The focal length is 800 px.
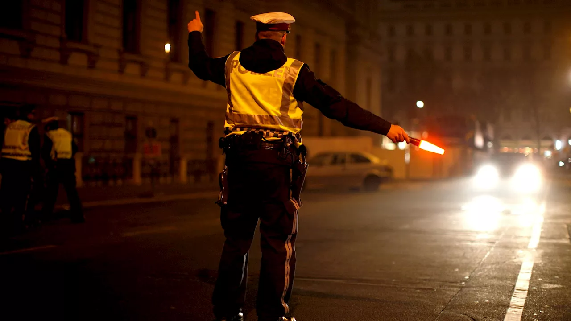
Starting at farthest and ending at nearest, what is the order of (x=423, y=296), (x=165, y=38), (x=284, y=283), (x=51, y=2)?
(x=165, y=38), (x=51, y=2), (x=423, y=296), (x=284, y=283)

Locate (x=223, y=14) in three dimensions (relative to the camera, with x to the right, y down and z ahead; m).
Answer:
(-2.51, -5.87, 32.38)

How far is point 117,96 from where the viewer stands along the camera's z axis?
26.2 metres

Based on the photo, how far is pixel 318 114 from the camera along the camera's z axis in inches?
1742

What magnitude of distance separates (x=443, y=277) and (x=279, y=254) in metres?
3.07

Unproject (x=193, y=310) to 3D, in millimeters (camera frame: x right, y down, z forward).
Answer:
(-636, 1041, 5578)

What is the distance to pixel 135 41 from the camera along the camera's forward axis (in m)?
27.2

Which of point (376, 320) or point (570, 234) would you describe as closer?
point (376, 320)

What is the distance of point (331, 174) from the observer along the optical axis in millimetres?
26750

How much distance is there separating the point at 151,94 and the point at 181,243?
18804 mm

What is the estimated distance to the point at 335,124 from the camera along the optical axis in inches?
1850

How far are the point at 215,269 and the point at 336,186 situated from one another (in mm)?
19309

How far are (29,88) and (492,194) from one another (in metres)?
13.9

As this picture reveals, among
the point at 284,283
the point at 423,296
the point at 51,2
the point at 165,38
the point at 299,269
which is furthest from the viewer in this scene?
the point at 165,38

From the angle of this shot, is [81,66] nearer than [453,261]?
No

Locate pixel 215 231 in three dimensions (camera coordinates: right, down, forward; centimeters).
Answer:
(-100, 101, 1140)

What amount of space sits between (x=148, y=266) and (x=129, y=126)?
66.8ft

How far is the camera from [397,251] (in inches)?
369

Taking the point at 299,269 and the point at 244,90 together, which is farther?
the point at 299,269

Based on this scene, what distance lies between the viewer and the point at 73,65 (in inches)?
937

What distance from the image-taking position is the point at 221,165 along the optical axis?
32.5 meters

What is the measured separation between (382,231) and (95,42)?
1551 centimetres

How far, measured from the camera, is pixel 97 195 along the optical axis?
2097cm
